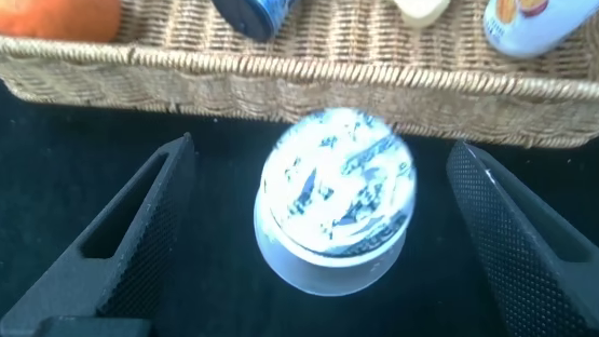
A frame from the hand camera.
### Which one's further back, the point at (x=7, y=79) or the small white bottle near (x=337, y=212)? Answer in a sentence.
Measured from the camera, the farther of the point at (x=7, y=79) and the small white bottle near (x=337, y=212) is the point at (x=7, y=79).

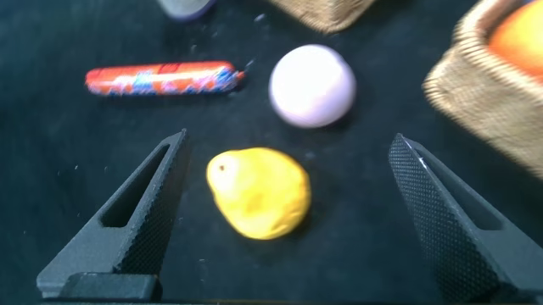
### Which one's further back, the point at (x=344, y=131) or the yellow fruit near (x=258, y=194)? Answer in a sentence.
Measured from the camera, the farther of the point at (x=344, y=131) and the yellow fruit near (x=258, y=194) is the point at (x=344, y=131).

